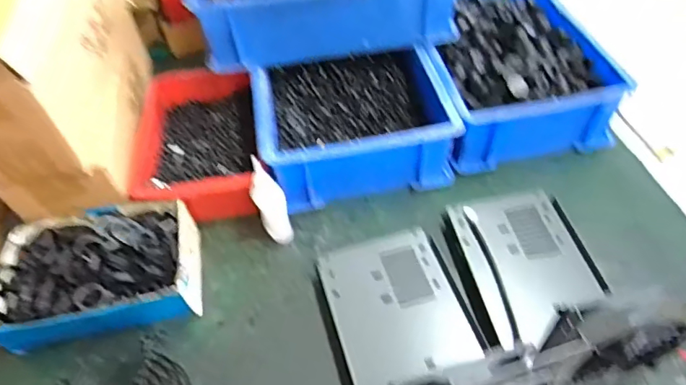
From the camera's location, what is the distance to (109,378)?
16.31 inches

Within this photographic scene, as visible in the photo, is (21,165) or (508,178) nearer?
(21,165)

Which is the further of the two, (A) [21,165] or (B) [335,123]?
(B) [335,123]

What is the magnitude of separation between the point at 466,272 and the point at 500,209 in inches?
3.35

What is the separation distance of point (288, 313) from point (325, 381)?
0.241 feet

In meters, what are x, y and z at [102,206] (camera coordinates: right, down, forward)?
(-0.227, 0.014, 0.478)

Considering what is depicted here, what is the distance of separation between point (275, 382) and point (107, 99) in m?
0.323

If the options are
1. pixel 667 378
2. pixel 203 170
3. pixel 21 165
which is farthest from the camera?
pixel 203 170

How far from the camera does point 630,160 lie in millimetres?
547

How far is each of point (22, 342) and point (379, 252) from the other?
0.306 m

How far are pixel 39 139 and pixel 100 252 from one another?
0.105m

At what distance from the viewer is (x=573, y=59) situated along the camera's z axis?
1.842 feet

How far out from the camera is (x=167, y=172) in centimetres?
53.7

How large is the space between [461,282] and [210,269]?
9.53 inches

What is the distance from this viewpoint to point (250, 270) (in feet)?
1.584

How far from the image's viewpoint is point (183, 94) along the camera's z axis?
623 millimetres

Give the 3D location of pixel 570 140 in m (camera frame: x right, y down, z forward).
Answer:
(0.267, -0.061, 0.559)

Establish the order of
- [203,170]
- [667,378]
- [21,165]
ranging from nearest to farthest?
[667,378], [21,165], [203,170]

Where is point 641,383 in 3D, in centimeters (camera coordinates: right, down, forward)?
(24.6, 15.7, 38.5)

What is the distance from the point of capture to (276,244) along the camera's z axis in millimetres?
502

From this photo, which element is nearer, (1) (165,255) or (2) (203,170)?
(1) (165,255)

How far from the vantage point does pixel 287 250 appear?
49.5cm

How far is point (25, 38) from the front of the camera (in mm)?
395
